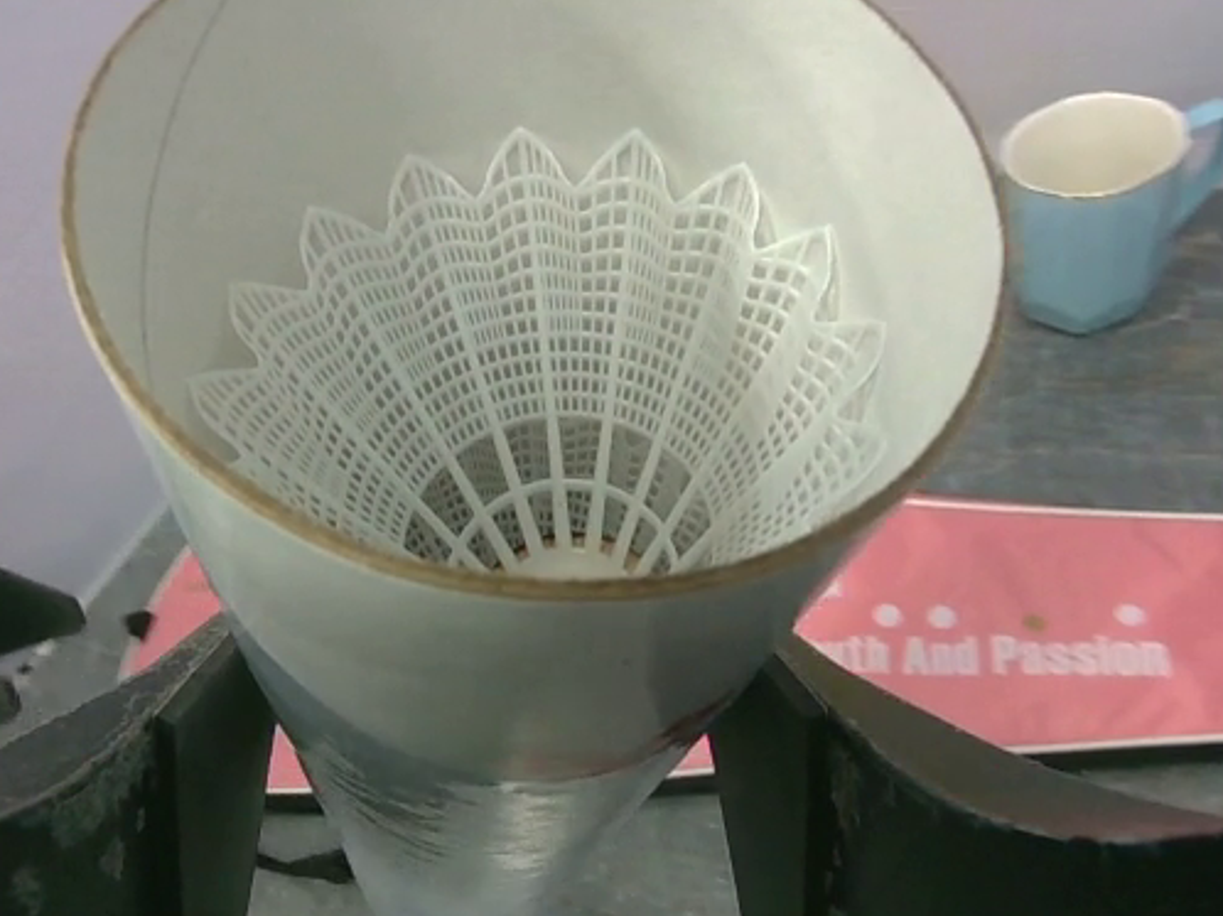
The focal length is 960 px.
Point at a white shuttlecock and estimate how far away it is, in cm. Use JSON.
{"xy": [543, 379], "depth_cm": 14.2}
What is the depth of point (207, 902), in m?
0.104
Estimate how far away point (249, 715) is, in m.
0.121
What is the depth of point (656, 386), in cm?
13.2
